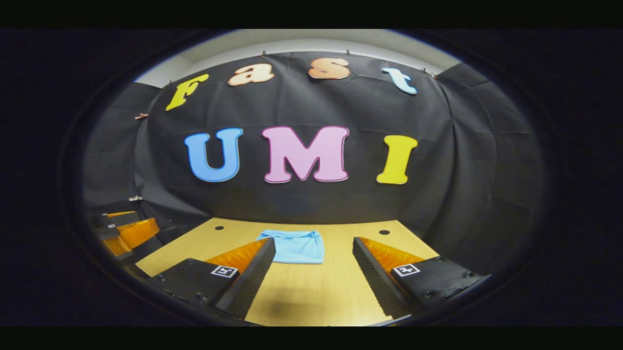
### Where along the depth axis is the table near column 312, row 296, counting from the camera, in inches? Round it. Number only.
14

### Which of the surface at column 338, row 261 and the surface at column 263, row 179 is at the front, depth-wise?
surface at column 338, row 261

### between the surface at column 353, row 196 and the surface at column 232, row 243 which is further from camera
surface at column 353, row 196

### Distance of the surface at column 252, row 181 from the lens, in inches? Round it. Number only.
30

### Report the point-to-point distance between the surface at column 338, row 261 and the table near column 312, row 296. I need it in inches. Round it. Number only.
9

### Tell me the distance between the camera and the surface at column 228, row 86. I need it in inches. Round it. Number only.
25

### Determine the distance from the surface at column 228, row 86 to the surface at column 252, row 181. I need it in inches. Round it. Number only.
26

